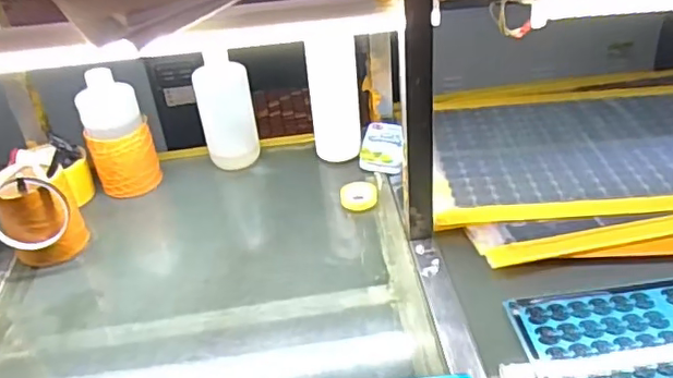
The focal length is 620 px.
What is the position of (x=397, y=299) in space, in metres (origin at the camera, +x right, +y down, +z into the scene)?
(0.065, 0.116, 0.646)

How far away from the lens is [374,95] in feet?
2.965

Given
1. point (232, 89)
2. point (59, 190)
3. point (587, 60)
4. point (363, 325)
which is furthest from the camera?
point (587, 60)

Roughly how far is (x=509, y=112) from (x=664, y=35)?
91.4 centimetres

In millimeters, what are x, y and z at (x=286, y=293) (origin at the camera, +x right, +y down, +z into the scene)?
(-54, 114, 670)

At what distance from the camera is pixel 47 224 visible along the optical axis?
0.703 metres

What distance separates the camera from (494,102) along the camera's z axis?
0.986m

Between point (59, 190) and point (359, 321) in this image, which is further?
point (59, 190)

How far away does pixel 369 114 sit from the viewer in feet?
3.010

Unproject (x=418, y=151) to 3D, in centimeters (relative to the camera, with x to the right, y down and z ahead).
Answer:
(8.7, -4.0, 65.5)

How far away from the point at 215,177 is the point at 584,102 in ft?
1.894

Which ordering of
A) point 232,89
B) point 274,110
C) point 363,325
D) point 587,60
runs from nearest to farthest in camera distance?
point 363,325
point 232,89
point 274,110
point 587,60

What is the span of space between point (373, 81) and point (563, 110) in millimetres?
300

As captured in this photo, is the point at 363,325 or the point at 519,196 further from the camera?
the point at 519,196

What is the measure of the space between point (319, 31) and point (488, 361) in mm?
463

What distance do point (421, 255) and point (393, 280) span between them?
0.163ft

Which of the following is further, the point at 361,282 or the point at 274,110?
the point at 274,110

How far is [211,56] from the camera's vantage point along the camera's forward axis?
80.5 centimetres

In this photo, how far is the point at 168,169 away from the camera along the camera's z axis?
88.4 centimetres

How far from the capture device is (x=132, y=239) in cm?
89.3

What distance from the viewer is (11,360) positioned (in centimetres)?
61.3

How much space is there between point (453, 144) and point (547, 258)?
10.30 inches

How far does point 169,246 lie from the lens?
911mm
